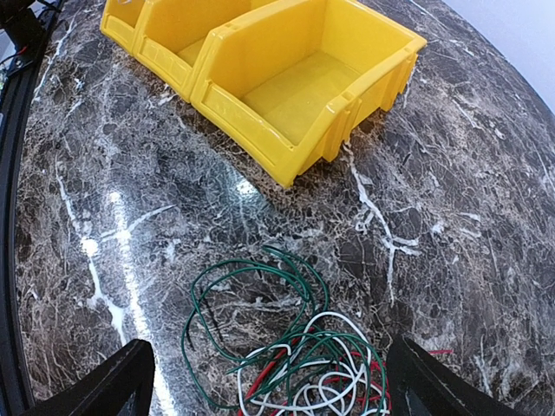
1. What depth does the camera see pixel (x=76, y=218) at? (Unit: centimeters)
23.0
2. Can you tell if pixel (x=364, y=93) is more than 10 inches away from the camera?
no
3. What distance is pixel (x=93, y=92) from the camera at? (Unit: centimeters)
29.8
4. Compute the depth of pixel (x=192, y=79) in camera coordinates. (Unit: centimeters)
23.2
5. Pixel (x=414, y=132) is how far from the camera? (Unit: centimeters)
26.2
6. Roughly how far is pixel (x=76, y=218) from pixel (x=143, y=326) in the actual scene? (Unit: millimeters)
118
